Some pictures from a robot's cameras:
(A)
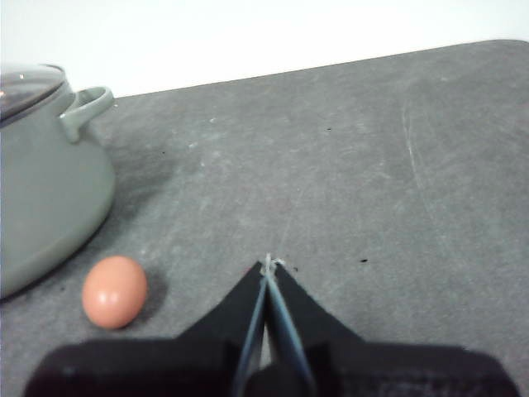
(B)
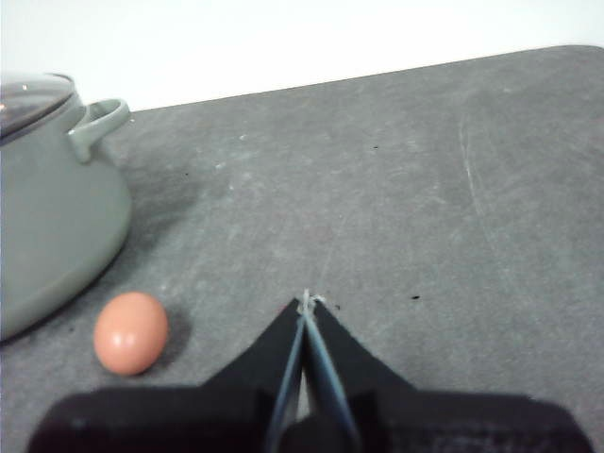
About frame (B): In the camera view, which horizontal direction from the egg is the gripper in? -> Right
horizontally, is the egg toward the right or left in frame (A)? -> Left
